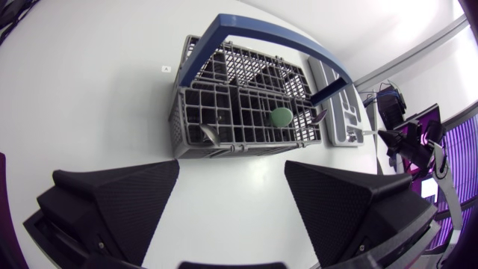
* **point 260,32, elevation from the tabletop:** 0.21 metres.
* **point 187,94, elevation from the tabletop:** 0.12 metres.
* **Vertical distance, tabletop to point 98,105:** 0.00 metres.
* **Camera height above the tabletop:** 0.27 metres.
